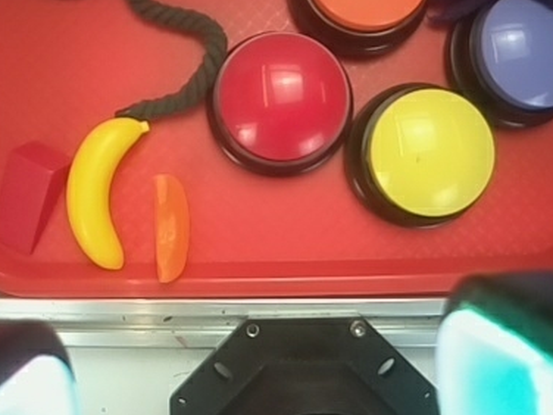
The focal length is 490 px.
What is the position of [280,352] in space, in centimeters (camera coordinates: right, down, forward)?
(0.2, 8.0, 27.2)

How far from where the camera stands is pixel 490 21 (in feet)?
0.879

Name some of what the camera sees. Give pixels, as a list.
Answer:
- rope [187, 18]

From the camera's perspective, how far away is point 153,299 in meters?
0.287

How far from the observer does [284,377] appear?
0.248 m

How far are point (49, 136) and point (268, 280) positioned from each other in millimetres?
160

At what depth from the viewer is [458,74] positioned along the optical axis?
0.285 meters

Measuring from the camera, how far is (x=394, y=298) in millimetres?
291

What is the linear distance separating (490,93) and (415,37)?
58mm

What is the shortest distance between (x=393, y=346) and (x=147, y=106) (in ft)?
0.652

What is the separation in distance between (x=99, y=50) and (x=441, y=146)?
0.212m

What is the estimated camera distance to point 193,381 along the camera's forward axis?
0.276 meters

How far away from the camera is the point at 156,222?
0.276m

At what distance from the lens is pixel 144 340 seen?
290mm

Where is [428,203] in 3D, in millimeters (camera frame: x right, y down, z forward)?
(83, -2, 267)
